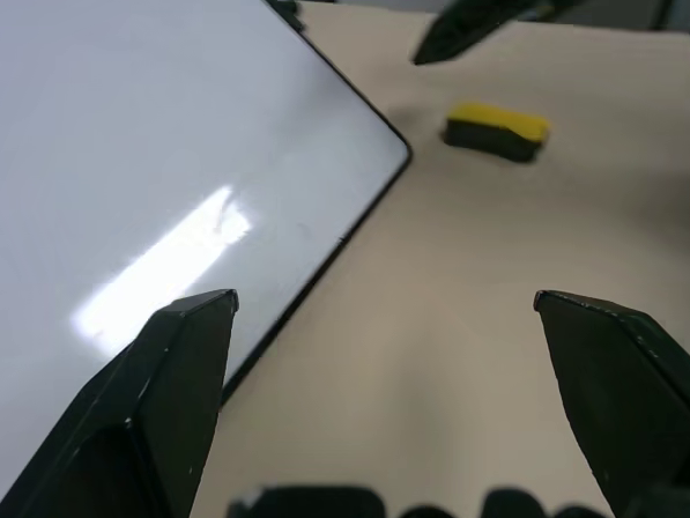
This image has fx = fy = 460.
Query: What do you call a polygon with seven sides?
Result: A heptagon
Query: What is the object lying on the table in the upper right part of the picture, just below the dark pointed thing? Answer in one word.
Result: Eraser
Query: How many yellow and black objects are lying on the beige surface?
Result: There is one yellow and black object on the beige surface.
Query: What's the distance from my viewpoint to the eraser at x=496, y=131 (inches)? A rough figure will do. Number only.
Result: 12
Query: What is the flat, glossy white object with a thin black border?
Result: A whiteboard
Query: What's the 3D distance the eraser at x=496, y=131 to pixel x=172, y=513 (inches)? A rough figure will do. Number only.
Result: 12
